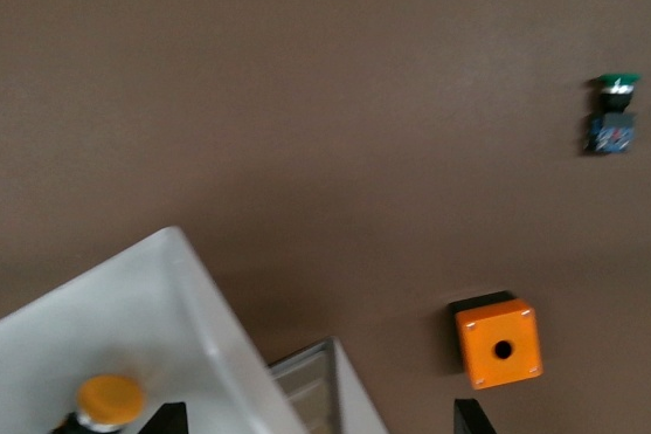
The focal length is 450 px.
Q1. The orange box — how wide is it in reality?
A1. 0.079 meters.

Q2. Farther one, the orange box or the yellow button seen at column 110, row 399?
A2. The orange box.

